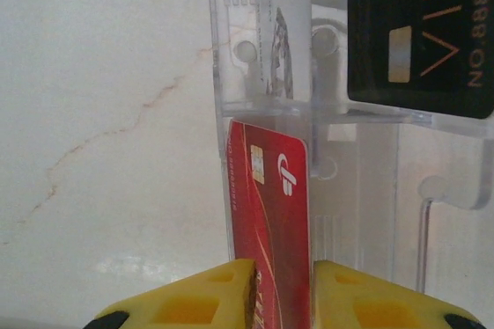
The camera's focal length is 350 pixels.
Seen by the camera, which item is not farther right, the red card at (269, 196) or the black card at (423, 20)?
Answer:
the red card
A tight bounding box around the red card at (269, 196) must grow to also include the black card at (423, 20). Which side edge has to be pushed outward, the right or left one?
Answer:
right
